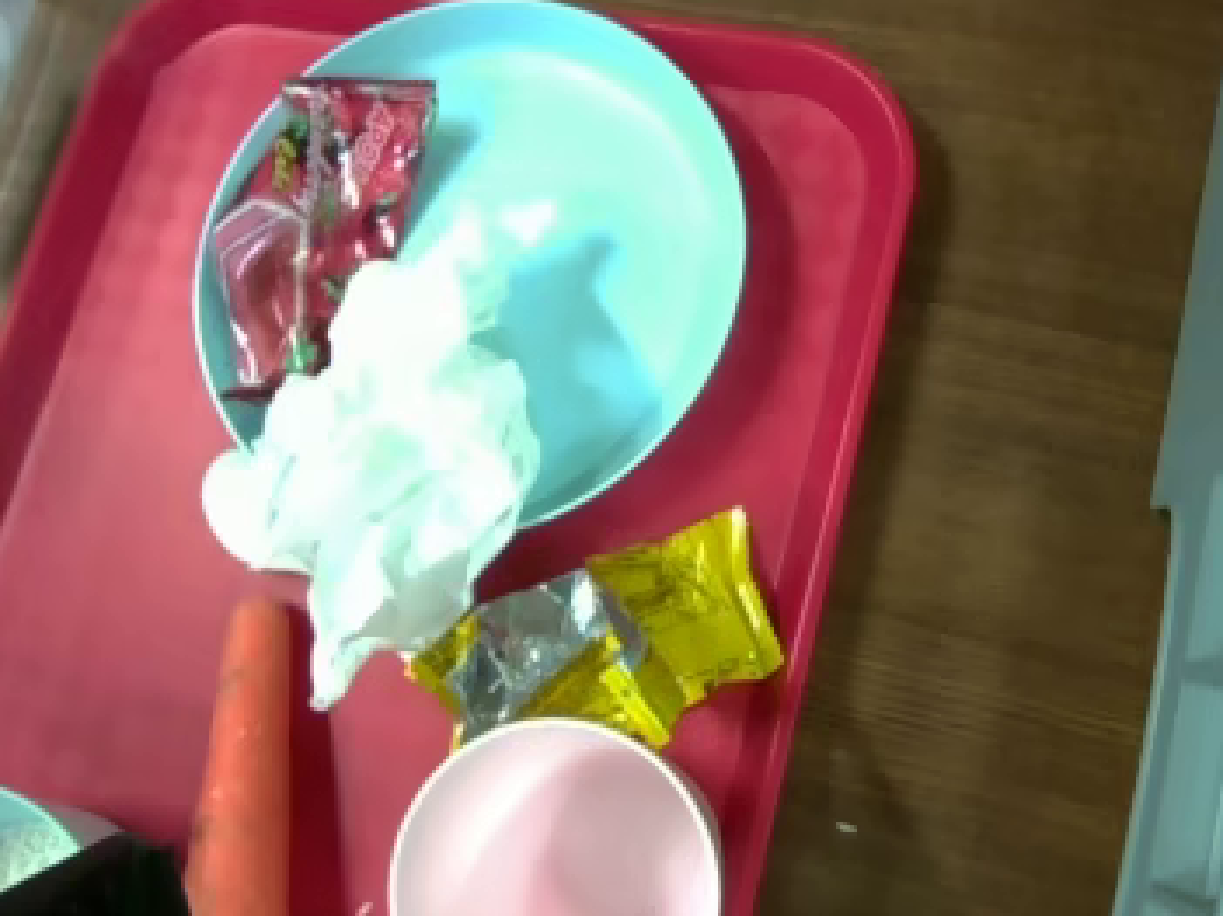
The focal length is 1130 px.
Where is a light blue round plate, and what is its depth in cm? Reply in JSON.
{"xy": [573, 123], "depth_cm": 37.9}
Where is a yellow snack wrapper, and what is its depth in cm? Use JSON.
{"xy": [642, 663], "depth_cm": 28.3}
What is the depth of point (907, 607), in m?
0.339
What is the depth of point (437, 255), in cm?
37.2
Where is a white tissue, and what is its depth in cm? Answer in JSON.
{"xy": [364, 499], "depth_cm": 31.8}
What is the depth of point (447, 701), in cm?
31.6
